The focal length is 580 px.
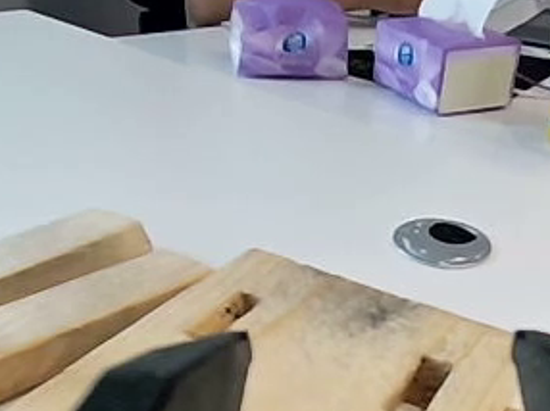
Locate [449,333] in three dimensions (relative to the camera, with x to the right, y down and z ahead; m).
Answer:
(0.068, 0.049, 0.219)

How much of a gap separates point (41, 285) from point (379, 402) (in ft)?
0.54

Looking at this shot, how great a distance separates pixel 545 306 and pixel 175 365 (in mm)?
254

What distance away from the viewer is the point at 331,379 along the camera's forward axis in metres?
0.20

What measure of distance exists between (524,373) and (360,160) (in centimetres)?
37.9

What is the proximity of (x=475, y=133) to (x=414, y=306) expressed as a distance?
33.5 cm

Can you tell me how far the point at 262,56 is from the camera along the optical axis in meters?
0.66

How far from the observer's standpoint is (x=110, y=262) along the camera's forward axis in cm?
29.1

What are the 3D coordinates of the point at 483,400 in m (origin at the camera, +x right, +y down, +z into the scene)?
(0.071, 0.065, 0.184)

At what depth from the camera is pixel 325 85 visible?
2.170 feet

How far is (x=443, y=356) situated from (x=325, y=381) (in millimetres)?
47

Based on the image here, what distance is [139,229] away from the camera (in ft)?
1.00

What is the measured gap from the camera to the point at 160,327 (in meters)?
0.23

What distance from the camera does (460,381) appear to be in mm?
193

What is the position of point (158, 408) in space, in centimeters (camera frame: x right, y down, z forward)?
(-1.4, 2.4, 6.8)

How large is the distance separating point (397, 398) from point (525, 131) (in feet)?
1.38

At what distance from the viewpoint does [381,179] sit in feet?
1.42

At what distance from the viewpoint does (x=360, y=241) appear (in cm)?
34.5
